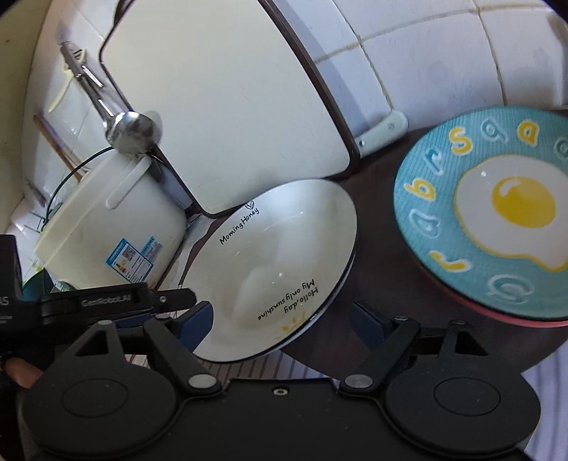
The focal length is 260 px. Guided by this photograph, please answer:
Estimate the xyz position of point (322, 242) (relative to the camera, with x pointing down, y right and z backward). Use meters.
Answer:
(-0.003, 0.035, -0.221)

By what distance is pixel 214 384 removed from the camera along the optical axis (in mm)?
55

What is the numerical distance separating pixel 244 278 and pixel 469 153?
242 mm

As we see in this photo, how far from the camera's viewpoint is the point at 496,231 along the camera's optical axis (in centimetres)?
12.7

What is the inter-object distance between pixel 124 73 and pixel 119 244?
9.97 inches

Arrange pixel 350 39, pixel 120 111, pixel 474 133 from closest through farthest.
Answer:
pixel 474 133 < pixel 350 39 < pixel 120 111

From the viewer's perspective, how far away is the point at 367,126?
0.913 feet

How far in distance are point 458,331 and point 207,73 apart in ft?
1.05

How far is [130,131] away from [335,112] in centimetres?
28.0

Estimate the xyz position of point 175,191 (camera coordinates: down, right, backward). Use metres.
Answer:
(-0.096, -0.186, -0.440)

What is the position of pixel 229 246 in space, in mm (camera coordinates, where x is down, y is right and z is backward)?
(1, -58, -296)

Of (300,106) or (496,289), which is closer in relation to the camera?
(496,289)

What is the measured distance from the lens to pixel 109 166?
31.3 cm

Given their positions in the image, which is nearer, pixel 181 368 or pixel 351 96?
pixel 181 368

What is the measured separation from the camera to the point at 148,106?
305mm

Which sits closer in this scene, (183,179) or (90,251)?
(90,251)

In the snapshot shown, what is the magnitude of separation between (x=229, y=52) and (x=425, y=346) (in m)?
0.30

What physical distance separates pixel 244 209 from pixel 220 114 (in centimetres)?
11.8

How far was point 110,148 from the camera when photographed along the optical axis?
0.36 m

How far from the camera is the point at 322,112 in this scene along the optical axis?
23.8 cm

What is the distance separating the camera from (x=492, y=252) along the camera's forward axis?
12.0 centimetres

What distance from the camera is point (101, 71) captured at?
29.1cm

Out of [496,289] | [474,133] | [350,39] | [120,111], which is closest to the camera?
[496,289]
